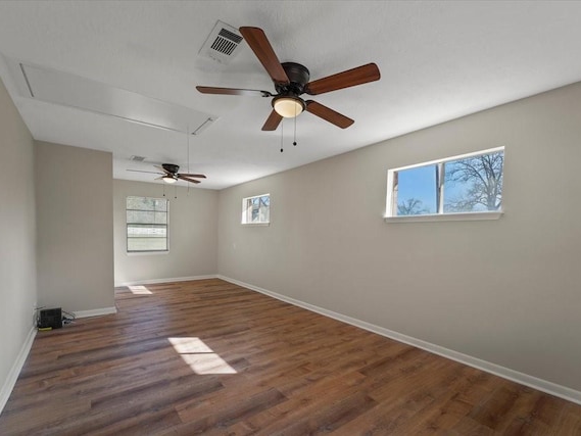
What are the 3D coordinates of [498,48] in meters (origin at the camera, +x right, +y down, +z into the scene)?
(1.38, -1.12, 1.74)

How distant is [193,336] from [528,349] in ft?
11.6

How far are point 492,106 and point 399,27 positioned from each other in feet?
5.42

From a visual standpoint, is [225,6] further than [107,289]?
No

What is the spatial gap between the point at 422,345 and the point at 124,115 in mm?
4189

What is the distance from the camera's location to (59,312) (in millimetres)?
3778

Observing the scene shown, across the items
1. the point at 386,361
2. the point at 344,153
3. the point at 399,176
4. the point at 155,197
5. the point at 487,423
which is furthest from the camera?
the point at 155,197

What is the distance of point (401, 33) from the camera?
1.66 m

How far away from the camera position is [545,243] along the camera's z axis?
2264mm

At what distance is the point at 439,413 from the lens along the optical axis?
6.56 feet

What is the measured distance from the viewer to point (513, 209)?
2.46 metres

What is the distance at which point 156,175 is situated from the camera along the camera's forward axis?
6195mm

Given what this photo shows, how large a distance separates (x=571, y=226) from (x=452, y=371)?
1657 millimetres

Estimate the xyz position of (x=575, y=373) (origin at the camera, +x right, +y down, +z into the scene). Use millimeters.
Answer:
(2283, 1242, 2089)

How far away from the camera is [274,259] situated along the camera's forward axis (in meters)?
5.68

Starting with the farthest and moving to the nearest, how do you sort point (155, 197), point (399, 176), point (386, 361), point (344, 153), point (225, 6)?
point (155, 197) → point (344, 153) → point (399, 176) → point (386, 361) → point (225, 6)

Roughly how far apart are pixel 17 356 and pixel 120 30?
121 inches

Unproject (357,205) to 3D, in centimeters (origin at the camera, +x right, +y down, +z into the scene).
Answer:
(99, -18, 393)

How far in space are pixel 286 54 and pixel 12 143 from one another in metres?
2.74

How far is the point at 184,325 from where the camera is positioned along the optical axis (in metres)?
3.89

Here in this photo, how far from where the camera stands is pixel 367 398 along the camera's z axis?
2173 millimetres

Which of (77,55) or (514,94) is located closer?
(77,55)
